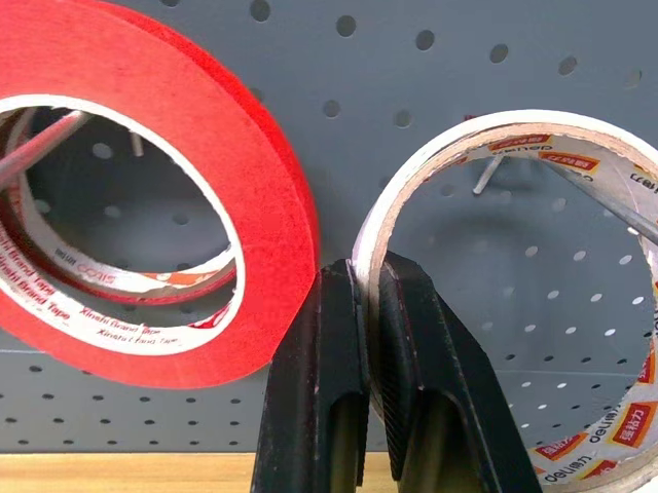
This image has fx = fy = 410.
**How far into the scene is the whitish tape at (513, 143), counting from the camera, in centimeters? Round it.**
approximately 9 cm

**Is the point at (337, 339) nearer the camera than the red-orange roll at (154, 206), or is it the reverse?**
the point at (337, 339)

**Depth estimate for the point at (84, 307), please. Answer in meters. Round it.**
approximately 0.15 m

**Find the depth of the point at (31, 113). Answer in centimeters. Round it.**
approximately 11 cm

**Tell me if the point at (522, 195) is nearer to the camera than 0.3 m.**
yes

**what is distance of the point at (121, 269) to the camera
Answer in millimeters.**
approximately 161 mm

